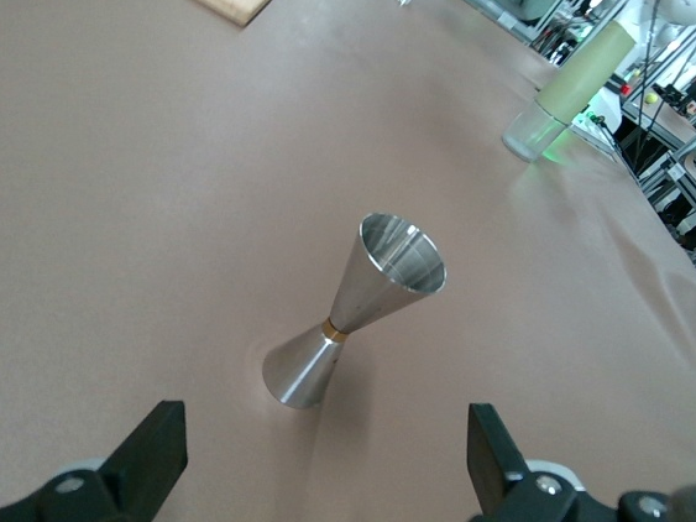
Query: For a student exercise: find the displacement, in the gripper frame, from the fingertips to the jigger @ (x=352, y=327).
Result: right 0.7 cm / up 0.7 cm / forward 7.7 cm
